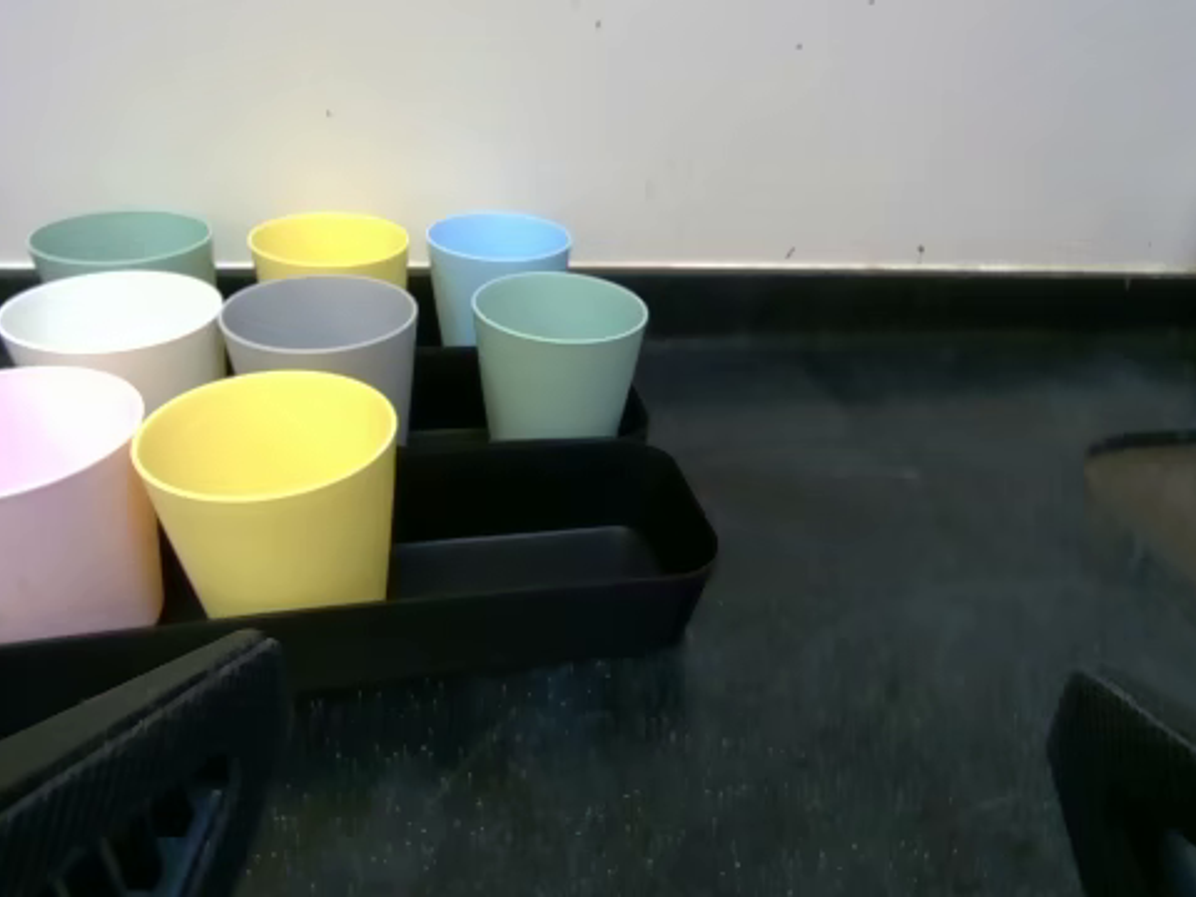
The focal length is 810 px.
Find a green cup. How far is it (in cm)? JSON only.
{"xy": [536, 372], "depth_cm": 33.8}
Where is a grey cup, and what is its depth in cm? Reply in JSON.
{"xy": [327, 322], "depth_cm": 35.2}
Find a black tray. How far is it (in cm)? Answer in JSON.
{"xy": [554, 536], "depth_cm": 35.6}
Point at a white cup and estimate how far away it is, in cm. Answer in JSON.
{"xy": [123, 322], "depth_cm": 32.9}
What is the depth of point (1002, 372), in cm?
58.5
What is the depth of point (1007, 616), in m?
0.350
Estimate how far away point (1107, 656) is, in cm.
33.4
